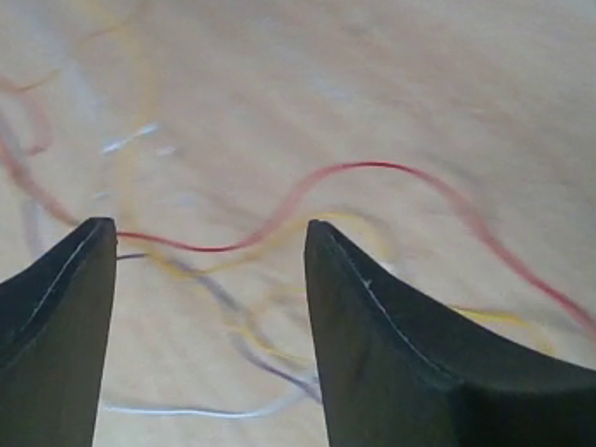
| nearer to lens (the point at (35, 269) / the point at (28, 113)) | The point at (35, 269). |
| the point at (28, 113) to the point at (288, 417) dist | 29.2 cm. |
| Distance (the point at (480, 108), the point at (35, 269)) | 27.8 cm. |
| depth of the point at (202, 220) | 38.1 cm. |
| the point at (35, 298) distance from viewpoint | 9.4 cm. |
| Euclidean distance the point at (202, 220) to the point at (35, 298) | 28.7 cm. |
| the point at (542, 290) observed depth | 30.4 cm. |
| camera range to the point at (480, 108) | 34.2 cm. |
